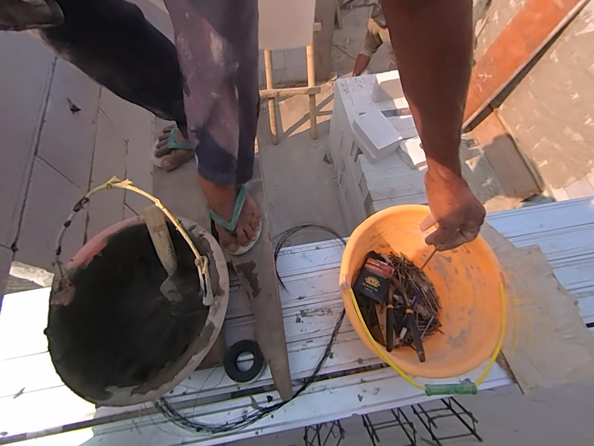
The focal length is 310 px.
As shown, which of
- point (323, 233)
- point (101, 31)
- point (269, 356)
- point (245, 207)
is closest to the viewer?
point (101, 31)

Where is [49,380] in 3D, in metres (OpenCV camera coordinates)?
(-0.583, 0.370, 0.726)

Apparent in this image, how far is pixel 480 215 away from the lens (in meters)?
0.456

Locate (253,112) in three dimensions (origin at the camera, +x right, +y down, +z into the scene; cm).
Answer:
(-7.6, -19.3, 54.1)

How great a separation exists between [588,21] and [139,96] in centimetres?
264.1

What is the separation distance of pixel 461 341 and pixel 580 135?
224.8 centimetres

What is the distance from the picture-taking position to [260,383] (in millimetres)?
671

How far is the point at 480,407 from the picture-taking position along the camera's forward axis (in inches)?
43.31

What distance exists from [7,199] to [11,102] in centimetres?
23.1

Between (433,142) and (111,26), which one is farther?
(111,26)

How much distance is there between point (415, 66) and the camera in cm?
34.6

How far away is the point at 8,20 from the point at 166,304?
0.477 metres

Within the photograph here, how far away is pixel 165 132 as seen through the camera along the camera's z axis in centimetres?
82.5

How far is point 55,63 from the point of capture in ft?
2.614

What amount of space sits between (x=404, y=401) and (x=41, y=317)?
879 mm

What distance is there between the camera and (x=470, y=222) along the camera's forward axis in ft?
1.503

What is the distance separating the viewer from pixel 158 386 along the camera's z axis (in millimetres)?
437

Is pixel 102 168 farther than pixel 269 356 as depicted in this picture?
Yes

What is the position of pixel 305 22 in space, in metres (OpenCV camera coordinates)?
(0.025, -0.598, 0.921)

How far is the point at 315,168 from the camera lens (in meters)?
2.902

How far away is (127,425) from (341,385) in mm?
452

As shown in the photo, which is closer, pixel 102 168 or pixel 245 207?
pixel 245 207

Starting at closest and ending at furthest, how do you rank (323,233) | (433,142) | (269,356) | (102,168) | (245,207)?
1. (433,142)
2. (269,356)
3. (245,207)
4. (102,168)
5. (323,233)
